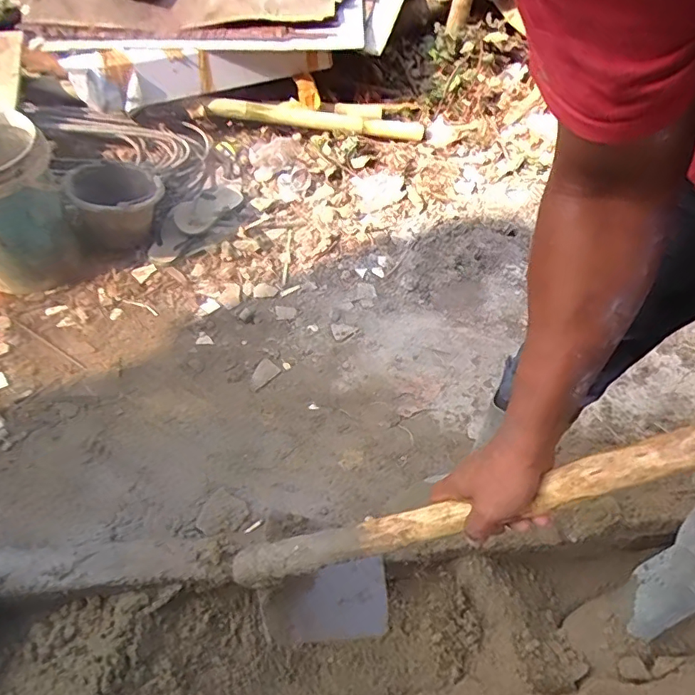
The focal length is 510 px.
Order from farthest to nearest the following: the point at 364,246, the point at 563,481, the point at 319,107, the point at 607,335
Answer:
1. the point at 319,107
2. the point at 364,246
3. the point at 563,481
4. the point at 607,335

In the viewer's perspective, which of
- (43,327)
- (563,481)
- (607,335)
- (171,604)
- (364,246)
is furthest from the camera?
(364,246)

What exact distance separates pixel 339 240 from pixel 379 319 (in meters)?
0.314

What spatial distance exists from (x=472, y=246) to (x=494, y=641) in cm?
107.3

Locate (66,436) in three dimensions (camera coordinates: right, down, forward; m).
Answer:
(-0.609, 0.194, 1.108)

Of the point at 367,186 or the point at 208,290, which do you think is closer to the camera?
the point at 208,290

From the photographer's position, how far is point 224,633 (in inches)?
33.89

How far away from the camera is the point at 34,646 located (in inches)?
32.56

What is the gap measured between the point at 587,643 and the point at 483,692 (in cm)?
21.4

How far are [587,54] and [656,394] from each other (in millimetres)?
1200

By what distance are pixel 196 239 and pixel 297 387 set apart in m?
0.573

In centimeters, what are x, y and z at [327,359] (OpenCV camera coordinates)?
(-5.0, 3.2, 129.3)

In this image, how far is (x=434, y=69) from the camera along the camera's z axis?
2.041 m

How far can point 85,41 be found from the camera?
1.647m

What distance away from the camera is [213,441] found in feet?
3.696

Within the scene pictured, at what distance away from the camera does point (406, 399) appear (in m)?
1.216

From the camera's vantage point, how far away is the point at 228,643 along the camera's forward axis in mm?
855

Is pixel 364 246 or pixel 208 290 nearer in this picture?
pixel 208 290

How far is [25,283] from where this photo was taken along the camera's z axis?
1313mm

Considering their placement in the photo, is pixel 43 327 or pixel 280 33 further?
pixel 280 33

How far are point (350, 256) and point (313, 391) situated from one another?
0.477 meters

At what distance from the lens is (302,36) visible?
179.7cm

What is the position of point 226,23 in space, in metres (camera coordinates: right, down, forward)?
(-0.424, -1.141, 1.797)
